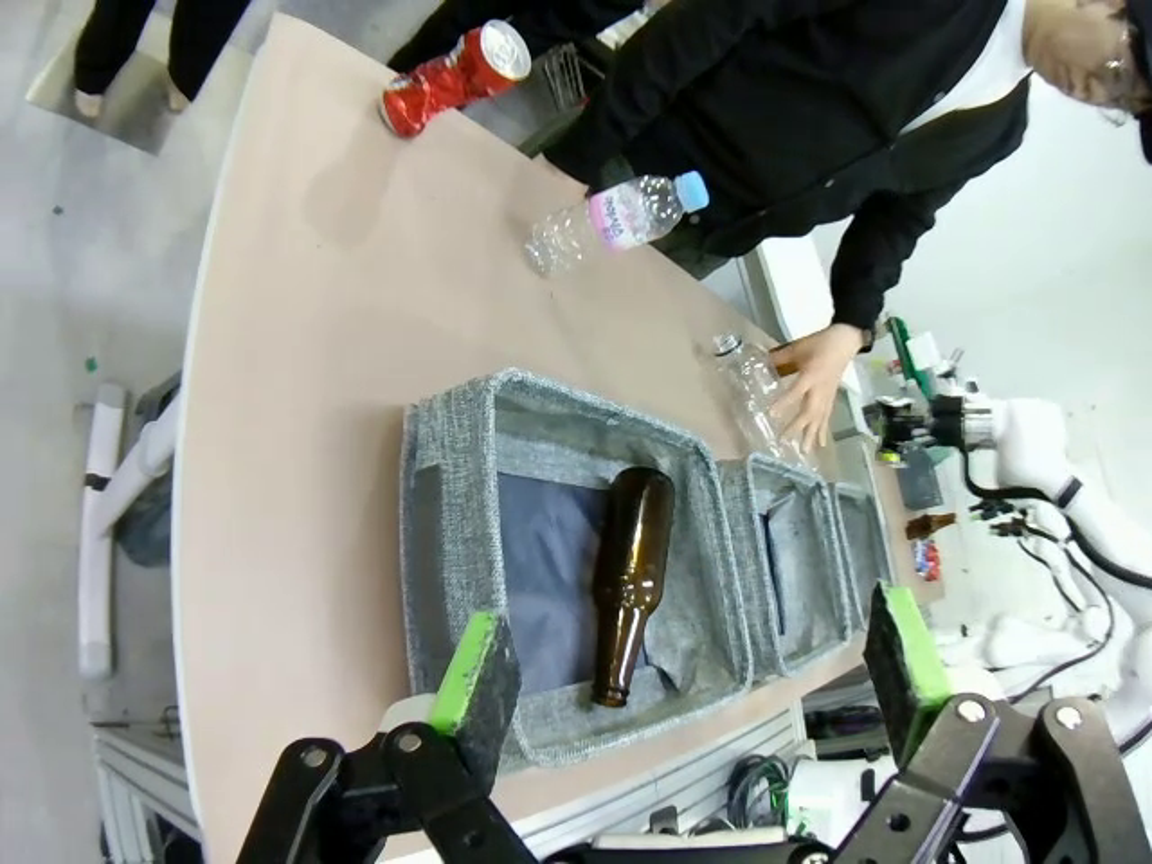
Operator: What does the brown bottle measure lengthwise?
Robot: 18.6 centimeters
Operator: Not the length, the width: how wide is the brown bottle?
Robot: 5.2 centimeters
